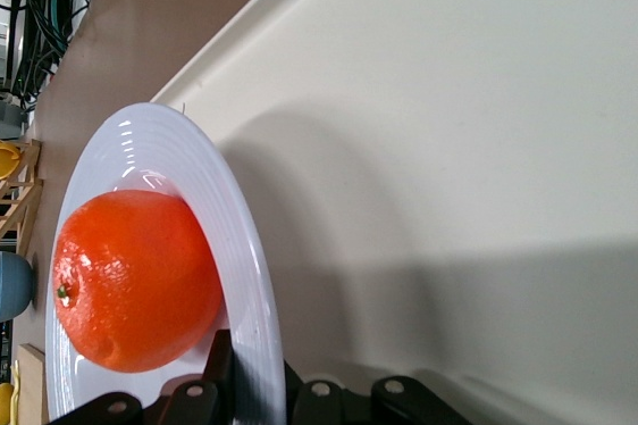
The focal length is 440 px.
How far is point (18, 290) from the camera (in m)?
0.81
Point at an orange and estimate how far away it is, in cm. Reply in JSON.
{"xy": [136, 293], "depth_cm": 15.1}
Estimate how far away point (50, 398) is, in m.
0.27
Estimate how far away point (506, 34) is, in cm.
11.9
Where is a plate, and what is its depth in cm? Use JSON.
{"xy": [147, 147], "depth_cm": 18.3}
